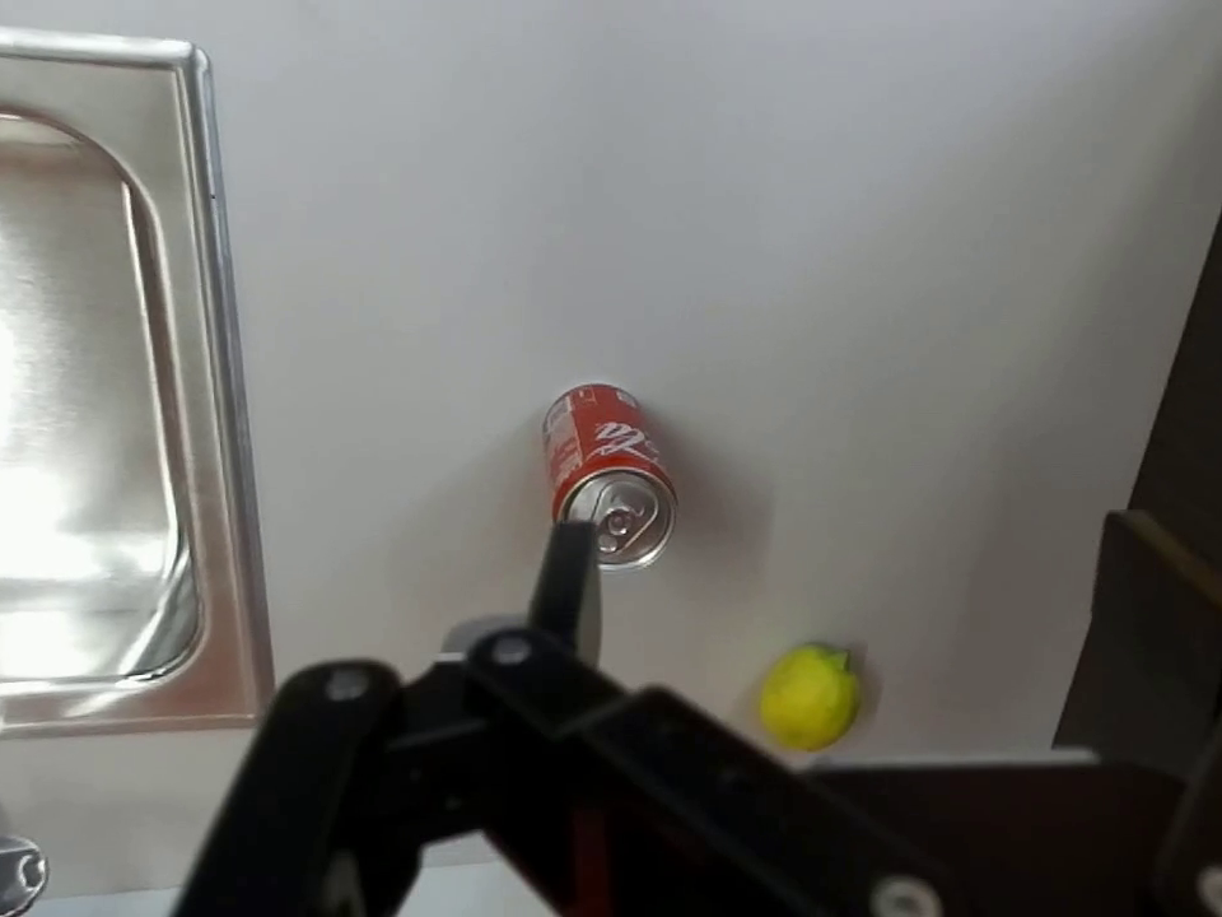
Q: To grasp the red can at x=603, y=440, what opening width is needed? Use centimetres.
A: 5.4cm
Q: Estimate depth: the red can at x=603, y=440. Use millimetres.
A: 426mm
